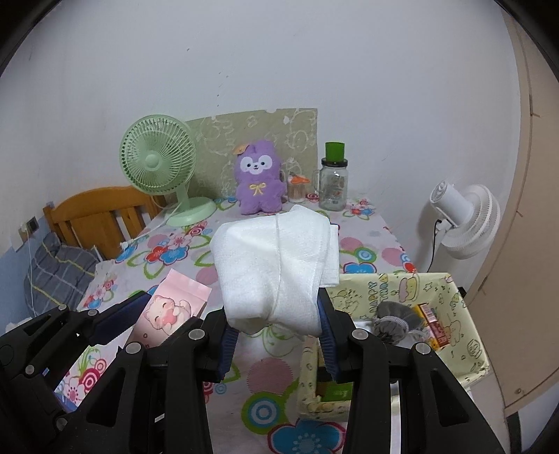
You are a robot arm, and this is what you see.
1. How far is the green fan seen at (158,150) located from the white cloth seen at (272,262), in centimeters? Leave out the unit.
47.1
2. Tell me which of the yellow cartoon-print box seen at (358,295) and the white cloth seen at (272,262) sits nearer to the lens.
white cloth
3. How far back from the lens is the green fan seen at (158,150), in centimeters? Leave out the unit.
41.5
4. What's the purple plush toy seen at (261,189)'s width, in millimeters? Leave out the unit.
124
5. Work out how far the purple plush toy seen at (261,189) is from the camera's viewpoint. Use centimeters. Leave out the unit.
56.7
